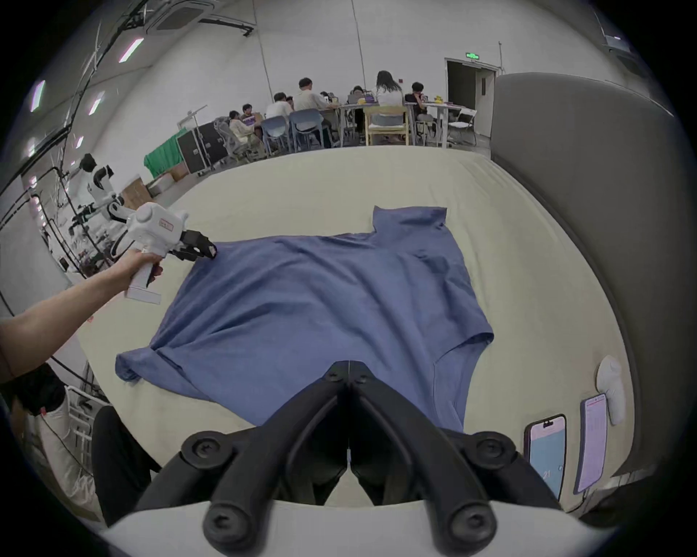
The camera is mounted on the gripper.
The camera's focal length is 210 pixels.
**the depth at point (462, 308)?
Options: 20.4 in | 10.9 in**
10.9 in

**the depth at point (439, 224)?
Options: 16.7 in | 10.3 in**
16.7 in

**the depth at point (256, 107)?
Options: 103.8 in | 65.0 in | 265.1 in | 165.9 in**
165.9 in

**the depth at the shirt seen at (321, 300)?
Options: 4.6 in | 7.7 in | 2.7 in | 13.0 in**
13.0 in

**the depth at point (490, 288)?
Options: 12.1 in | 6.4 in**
12.1 in

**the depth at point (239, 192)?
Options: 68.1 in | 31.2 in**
31.2 in

